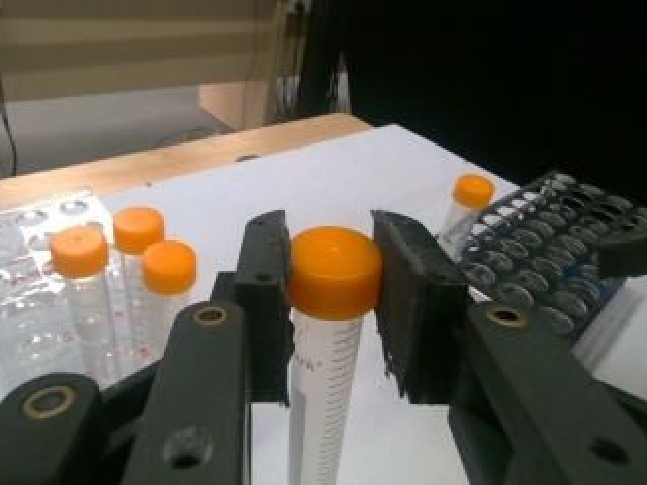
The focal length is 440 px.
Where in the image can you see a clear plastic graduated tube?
(322,389)

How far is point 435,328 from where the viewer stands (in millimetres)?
79

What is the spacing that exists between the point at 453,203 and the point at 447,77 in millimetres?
1090

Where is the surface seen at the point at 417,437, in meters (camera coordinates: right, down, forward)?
(0.054, 0.114, 0.261)

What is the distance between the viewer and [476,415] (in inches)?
2.92

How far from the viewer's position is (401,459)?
0.25 meters

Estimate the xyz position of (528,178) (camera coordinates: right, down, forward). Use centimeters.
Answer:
(50.9, -15.9, 114.2)

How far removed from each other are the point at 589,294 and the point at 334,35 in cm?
138.8

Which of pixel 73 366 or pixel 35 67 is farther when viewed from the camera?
pixel 35 67

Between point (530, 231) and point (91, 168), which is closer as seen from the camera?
point (530, 231)

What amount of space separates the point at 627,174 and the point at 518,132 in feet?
0.83

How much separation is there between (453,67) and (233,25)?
32.87 inches

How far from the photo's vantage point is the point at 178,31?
1459 mm

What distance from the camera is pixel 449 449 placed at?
25.9 centimetres

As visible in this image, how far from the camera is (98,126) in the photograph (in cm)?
191.2

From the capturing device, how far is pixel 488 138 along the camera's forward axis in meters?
1.19

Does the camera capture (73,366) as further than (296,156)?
No

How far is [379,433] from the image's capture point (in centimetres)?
25.8
